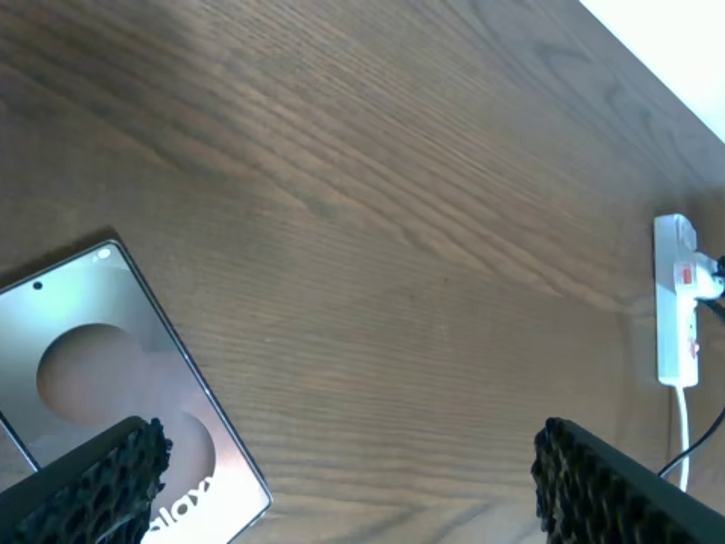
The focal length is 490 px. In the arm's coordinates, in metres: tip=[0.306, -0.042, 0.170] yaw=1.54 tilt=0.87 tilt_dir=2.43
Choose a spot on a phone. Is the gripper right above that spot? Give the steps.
Phone: pixel (91, 377)
Where the gripper would land: (127, 392)
Offset right in the image ≈ -0.016 m
Offset up in the image ≈ 0.008 m
Image right, in the arm's axes = (cos(yaw), sin(yaw)) = (cos(1.54), sin(1.54)) = (0.031, 1.000)
Image up, in the arm's axes = (-sin(yaw), cos(yaw)) = (-1.000, 0.031)
Move = offset right × image right + offset up × image up = -0.016 × (0.031, 1.000) + 0.008 × (-1.000, 0.031) = (-0.008, -0.016) m
Target = tip + move = (0.306, -0.042) + (-0.008, -0.016) = (0.298, -0.058) m
Length of the move = √((-0.008)² + (-0.016)²) = 0.018 m
Lined up (within 0.02 m)? 0.018 < 0.02, so yes
